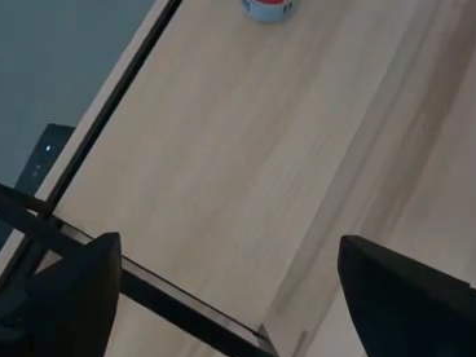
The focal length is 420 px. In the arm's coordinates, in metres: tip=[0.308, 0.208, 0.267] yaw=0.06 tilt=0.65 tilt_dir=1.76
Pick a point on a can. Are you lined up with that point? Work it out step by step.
Can: at (265, 0)
Spot straight below the gripper: (248, 294)
Offset right in the image ≈ 0.023 m
Offset up in the image ≈ 0.233 m
Image right, in the arm's axes = (cos(yaw), sin(yaw)) = (cos(0.06), sin(0.06)) = (0.998, 0.060)
Image up, in the arm's axes = (-sin(yaw), cos(yaw)) = (-0.060, 0.998)
Move = offset right × image right + offset up × image up = 0.023 × (0.998, 0.060) + 0.233 × (-0.060, 0.998) = (0.009, 0.234) m
Target = tip + move = (0.308, 0.208) + (0.009, 0.234) = (0.317, 0.442) m
Distance to move = √(0.009² + 0.234²) = 0.234 m
Lined up (within 0.02 m)? 0.234 ≥ 0.02, so no
